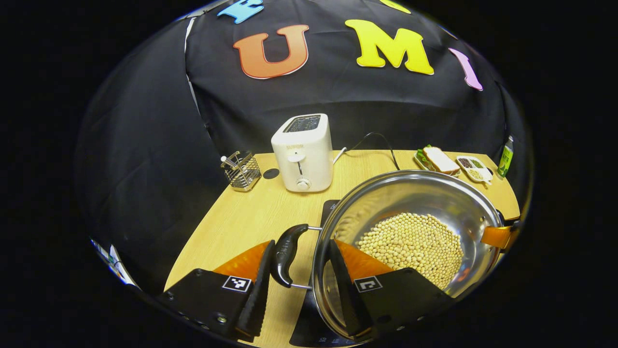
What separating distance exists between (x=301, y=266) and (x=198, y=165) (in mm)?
653

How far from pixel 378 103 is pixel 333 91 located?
179 mm

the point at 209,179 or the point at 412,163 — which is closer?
the point at 412,163

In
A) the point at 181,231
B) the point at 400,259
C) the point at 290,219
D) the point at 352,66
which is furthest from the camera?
the point at 181,231

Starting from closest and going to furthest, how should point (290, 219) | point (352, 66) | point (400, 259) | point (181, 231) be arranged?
point (400, 259), point (290, 219), point (352, 66), point (181, 231)

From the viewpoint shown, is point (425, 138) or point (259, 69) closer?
point (259, 69)

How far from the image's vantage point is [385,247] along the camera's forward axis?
16.7 centimetres

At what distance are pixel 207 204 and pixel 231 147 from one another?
0.348 meters

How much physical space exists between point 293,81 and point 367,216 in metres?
0.566

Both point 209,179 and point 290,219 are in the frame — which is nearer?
point 290,219

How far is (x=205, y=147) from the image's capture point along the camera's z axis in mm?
602

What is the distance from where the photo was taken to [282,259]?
0.113 metres

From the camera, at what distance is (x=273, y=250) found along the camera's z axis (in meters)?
0.121

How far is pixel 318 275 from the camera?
0.099 m

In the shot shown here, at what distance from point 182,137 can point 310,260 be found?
701 millimetres

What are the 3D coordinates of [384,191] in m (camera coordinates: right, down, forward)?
(0.110, 0.024, 0.200)

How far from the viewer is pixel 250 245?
0.885ft

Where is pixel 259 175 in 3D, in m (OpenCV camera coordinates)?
(-0.152, -0.004, 0.465)

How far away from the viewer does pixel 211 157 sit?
2.089ft

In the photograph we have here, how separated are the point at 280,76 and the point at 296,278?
0.685m

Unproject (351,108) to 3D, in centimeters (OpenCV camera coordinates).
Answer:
(16.8, -29.6, 51.7)

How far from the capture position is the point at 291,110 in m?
0.549

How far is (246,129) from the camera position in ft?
2.017
